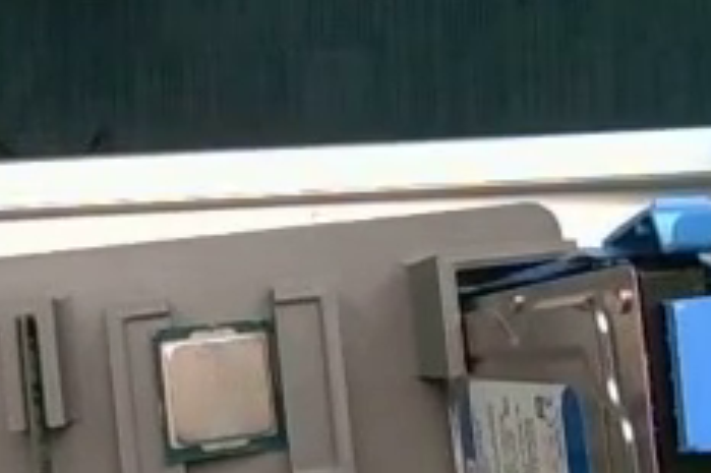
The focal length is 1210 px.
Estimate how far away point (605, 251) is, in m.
0.23
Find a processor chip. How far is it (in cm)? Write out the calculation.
Pixel: (221, 376)
Endpoints: (212, 327), (224, 452)
Size in pixels = √((224 − 212)² + (452 − 327)²) = 126 px
True size ≈ 3.6 cm
Depth = focal length × true size ÷ size in pixels = 1210 × 3.6 ÷ 126 = 34.6 cm
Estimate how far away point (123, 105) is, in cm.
120.5
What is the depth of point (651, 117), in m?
1.23
